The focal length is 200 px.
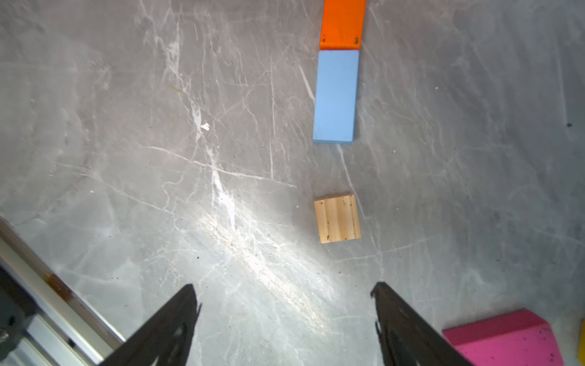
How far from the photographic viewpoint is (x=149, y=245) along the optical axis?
186 mm

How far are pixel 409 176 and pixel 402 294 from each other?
85mm

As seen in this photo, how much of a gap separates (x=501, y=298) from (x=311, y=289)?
0.139 m

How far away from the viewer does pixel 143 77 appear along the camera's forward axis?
0.183m

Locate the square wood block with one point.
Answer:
(337, 218)

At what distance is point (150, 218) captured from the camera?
0.608 ft

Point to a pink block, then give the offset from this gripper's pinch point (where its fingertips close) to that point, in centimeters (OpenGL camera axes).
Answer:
(503, 339), offset (14.7, -5.1, -4.4)

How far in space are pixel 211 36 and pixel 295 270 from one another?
19.7 centimetres

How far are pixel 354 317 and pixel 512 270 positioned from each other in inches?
4.64

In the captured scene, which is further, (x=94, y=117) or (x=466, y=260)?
(x=94, y=117)

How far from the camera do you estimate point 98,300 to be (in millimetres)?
195

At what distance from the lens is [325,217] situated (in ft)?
0.495

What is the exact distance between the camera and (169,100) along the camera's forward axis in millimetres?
180

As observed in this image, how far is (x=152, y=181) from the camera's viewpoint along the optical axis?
184mm

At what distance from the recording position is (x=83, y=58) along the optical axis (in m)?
0.191

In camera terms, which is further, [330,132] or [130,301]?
[130,301]

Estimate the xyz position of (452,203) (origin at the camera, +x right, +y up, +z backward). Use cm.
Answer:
(12.3, -1.7, -15.2)

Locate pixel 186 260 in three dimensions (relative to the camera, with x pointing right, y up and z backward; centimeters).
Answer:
(-8.8, -6.8, -18.2)

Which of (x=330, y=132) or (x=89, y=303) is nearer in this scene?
(x=330, y=132)
